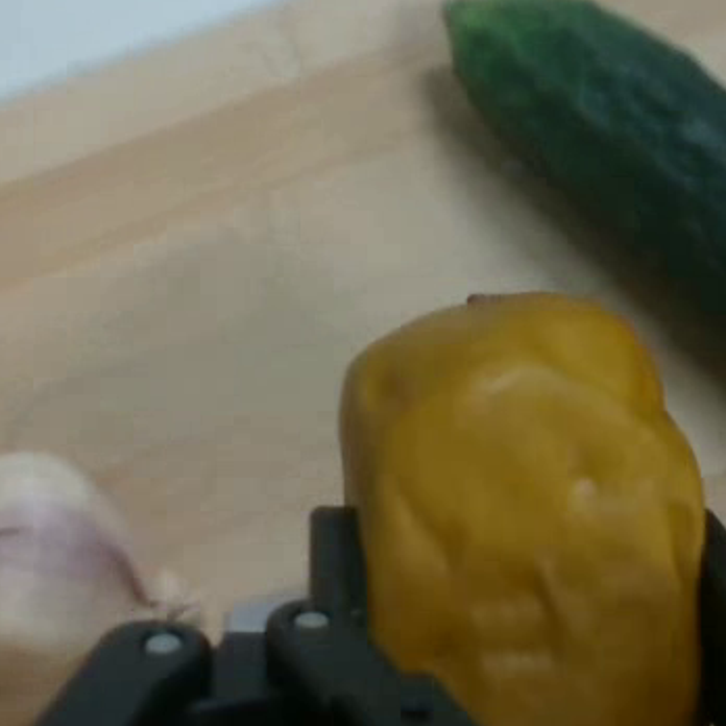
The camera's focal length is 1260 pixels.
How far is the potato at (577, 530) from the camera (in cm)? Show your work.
True size ≈ 4.1 cm
Edges: (362, 536), (704, 527)
Size in the image = √((704 - 362)² + (536 - 527)²) = 342 px
Distance from the camera = focal length · true size / size in the image = 1260 · 4.1 / 342 = 15.1 cm
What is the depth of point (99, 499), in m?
0.262
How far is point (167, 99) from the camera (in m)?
0.308
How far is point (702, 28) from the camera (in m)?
0.306
